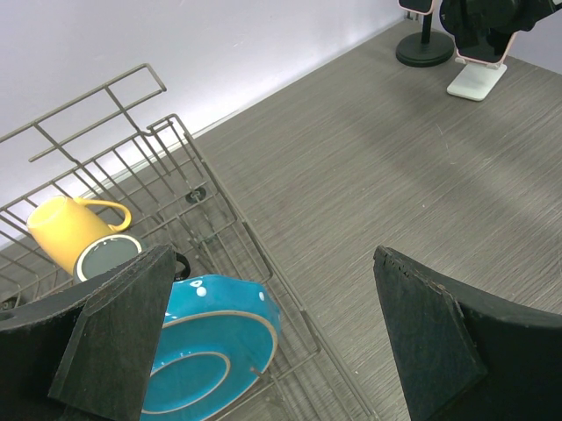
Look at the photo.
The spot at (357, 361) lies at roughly 15.3 in from the camera.
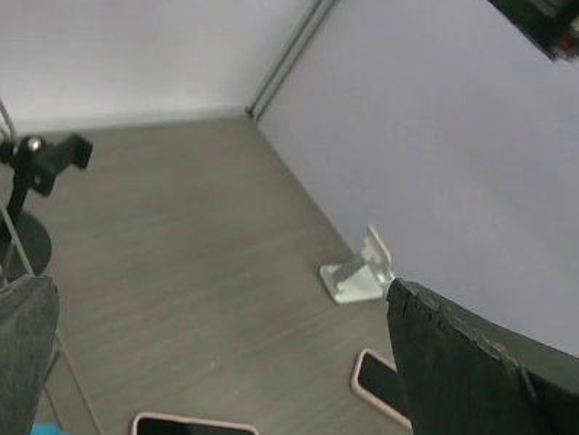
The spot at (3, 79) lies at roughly 28.9 in from the camera.
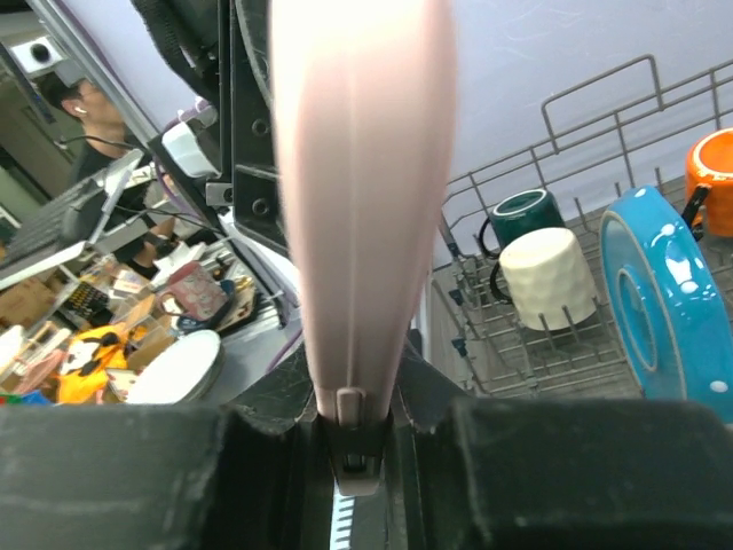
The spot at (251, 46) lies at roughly 6.0 in from the camera.
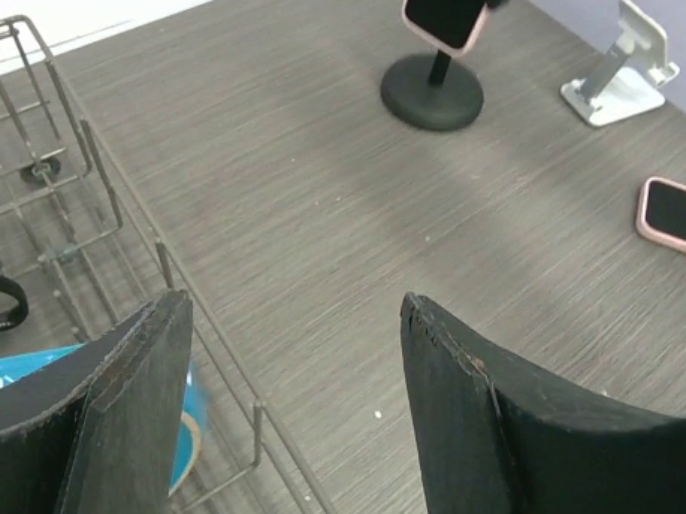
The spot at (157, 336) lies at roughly 4.4 in from the camera.
